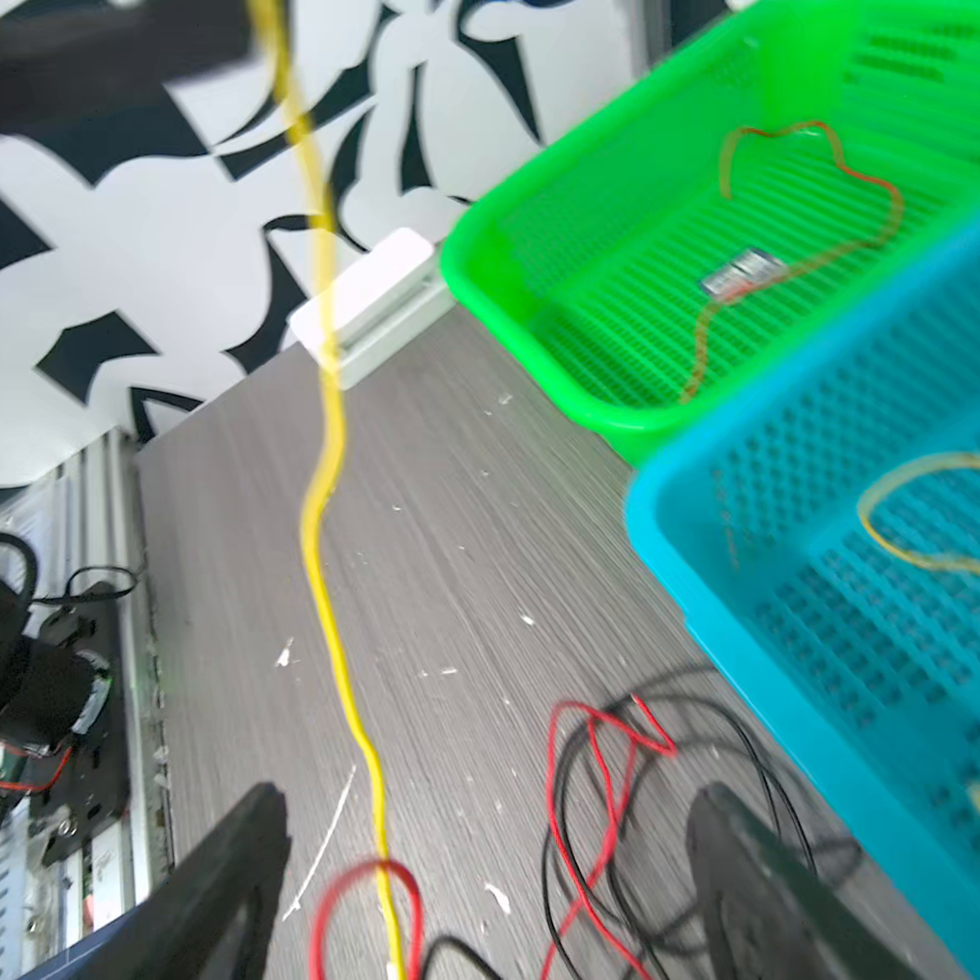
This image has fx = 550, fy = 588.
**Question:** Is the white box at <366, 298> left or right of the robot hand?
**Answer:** left

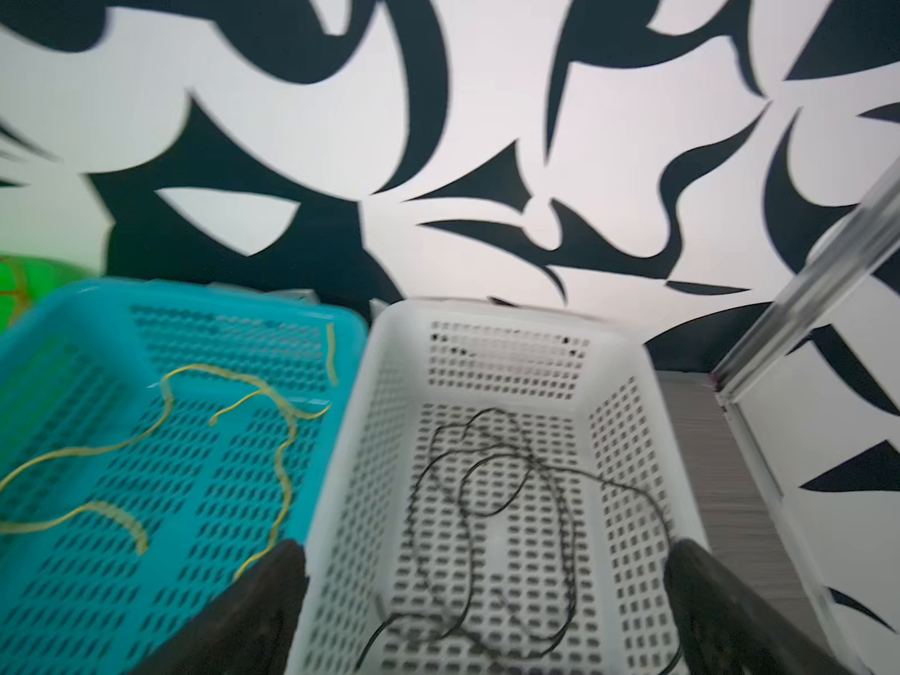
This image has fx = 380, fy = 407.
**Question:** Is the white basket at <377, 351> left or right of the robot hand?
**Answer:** left

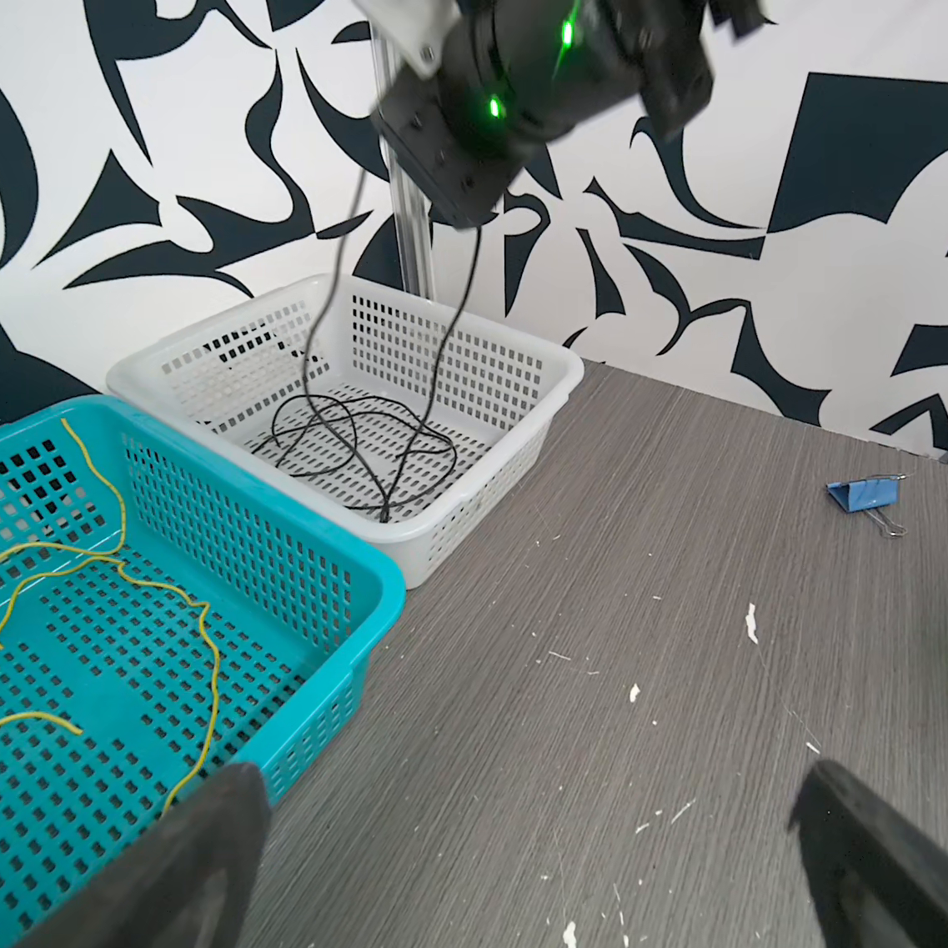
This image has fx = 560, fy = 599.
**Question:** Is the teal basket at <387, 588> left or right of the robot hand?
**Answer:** left

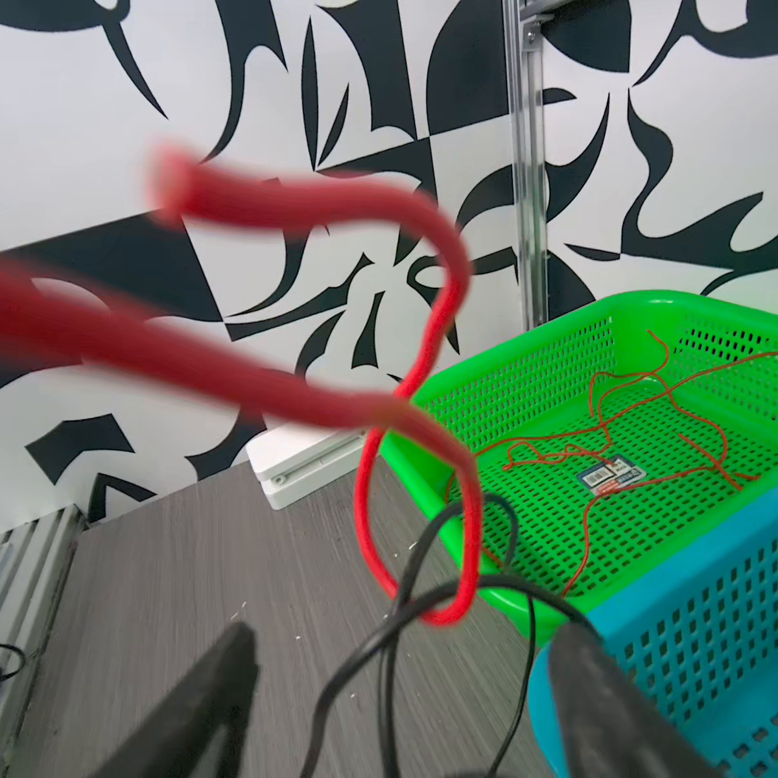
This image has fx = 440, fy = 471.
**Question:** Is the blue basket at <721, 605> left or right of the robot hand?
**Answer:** right

